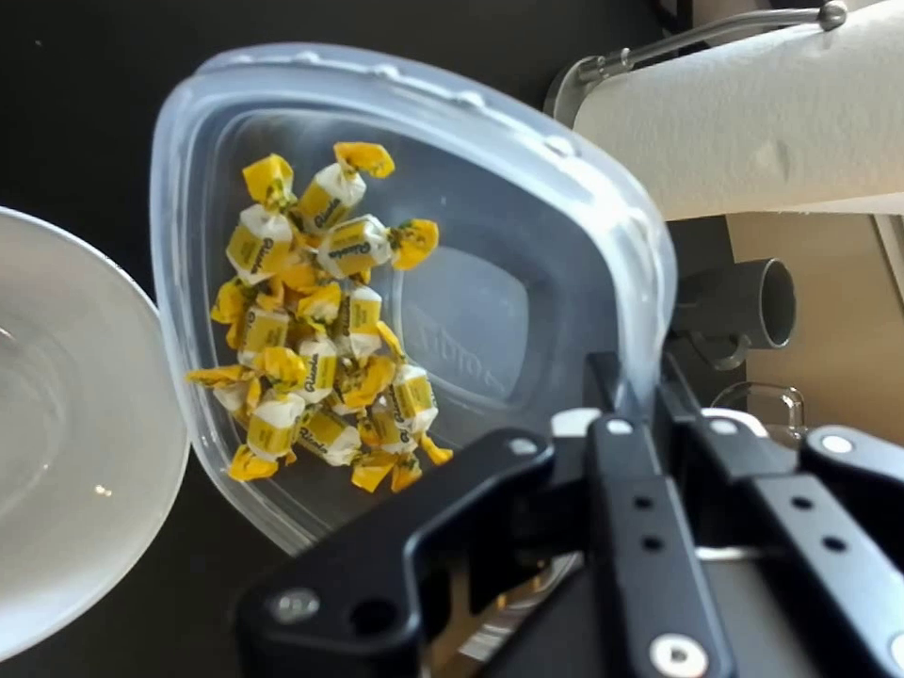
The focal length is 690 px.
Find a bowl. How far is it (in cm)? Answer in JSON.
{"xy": [43, 427], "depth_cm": 32.1}
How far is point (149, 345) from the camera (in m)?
0.30
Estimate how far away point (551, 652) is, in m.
0.08
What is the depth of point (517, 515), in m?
0.12
